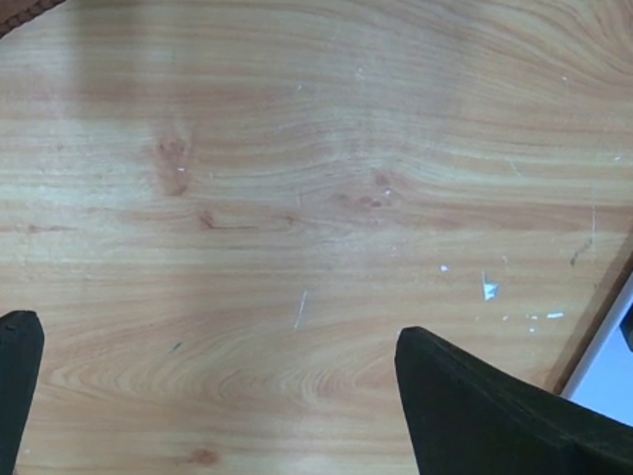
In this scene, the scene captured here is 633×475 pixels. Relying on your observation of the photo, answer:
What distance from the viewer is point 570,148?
0.29 metres

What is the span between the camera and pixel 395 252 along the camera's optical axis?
0.30 m

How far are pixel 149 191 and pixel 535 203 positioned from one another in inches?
6.94

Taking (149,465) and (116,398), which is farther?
(149,465)

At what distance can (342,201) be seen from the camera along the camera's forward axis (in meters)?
0.28

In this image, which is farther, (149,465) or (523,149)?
(149,465)

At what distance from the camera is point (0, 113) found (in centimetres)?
23.1

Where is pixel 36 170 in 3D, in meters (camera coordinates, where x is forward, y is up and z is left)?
(0.244, 0.028, 0.117)

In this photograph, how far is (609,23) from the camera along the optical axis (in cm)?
27.2

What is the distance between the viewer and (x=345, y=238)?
0.949ft

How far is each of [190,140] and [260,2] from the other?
0.06 m

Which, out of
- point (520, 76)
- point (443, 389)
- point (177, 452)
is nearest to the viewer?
point (443, 389)

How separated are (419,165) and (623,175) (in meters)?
0.10

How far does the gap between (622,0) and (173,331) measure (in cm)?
23.6

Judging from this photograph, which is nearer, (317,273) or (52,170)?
(52,170)

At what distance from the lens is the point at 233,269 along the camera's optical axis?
28.4 centimetres

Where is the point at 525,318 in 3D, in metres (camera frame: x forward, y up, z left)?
(0.332, -0.041, -0.104)

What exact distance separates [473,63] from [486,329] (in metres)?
0.14

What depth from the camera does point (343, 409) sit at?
33.5 centimetres

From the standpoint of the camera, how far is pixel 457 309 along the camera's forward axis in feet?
1.05

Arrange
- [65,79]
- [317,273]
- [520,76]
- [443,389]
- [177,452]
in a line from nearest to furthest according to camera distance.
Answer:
1. [443,389]
2. [65,79]
3. [520,76]
4. [317,273]
5. [177,452]

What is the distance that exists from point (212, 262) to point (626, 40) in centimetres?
19.7

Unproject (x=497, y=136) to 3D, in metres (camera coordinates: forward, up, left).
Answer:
(0.283, 0.043, -0.077)
